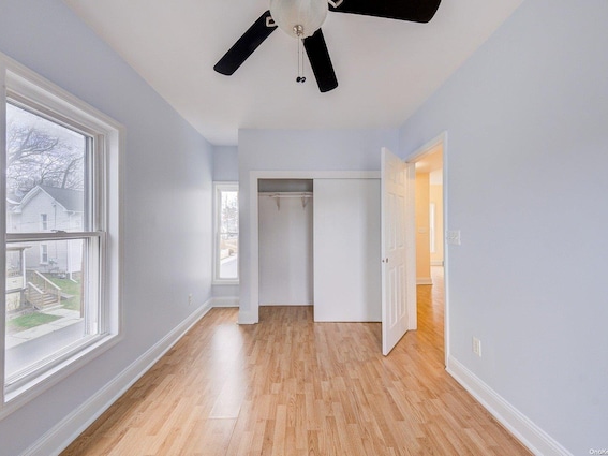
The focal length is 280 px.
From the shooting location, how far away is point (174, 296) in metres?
3.04

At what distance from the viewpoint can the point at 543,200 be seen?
160cm

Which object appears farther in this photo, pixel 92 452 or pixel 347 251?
pixel 347 251

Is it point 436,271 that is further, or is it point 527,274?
point 436,271

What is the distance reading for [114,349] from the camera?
1997 mm

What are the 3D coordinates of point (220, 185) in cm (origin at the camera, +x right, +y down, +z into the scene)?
(-137, -70, 447)

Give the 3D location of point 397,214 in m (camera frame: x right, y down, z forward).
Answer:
(1.02, -0.16, 3.14)

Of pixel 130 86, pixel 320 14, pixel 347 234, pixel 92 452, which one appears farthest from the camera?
pixel 347 234

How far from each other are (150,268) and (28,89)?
1.61m

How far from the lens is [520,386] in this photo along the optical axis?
1744 mm

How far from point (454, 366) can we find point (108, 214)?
3.03 m

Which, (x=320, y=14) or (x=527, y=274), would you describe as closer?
(x=320, y=14)

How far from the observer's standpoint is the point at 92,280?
1.94 meters

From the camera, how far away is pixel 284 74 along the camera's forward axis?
2380 millimetres

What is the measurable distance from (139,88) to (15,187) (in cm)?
141

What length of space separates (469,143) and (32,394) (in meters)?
3.16

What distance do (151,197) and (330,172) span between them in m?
2.16

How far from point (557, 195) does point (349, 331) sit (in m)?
2.52

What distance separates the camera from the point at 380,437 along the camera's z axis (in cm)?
170

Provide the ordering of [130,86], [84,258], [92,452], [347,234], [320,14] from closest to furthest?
[320,14] → [92,452] → [84,258] → [130,86] → [347,234]

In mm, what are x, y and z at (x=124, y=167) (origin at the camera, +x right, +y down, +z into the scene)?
(-1426, -478, 2143)

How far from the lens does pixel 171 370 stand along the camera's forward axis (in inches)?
95.3

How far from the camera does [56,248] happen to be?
1.63 m
